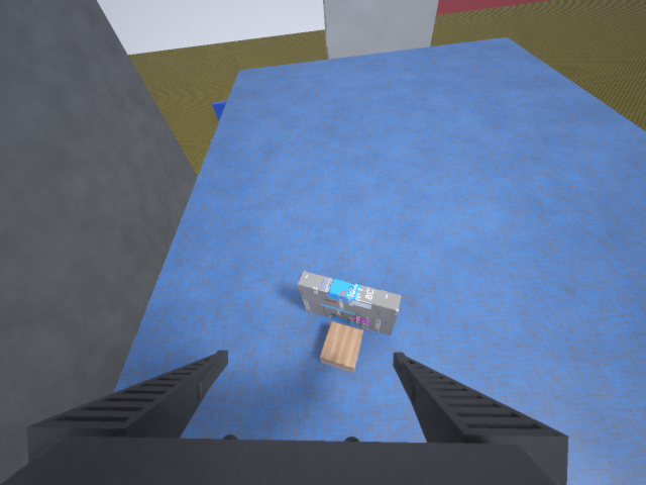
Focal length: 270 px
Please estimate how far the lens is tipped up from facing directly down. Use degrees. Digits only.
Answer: 38
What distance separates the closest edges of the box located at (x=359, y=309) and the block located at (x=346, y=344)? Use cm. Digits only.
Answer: 1
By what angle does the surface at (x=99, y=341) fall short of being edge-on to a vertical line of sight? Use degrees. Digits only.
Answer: 0
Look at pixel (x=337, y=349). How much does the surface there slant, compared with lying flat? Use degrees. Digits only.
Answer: 0
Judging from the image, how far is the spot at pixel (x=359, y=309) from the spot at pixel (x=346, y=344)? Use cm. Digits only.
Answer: 3
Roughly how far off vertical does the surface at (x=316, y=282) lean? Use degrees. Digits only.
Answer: 89
